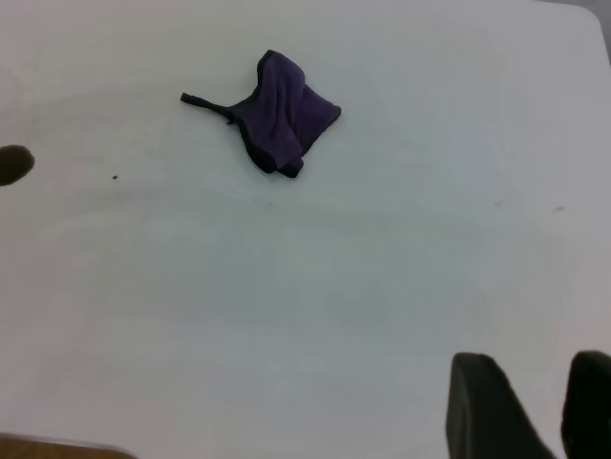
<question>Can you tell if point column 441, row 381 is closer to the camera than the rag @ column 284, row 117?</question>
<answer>yes</answer>
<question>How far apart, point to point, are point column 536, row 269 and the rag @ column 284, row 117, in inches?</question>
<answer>11.0 inches</answer>
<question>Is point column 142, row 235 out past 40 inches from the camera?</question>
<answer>no</answer>
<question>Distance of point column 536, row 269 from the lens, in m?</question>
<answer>0.524 metres</answer>
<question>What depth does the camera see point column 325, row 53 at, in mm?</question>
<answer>657 millimetres</answer>
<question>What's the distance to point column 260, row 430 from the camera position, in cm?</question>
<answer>44.5 centimetres</answer>
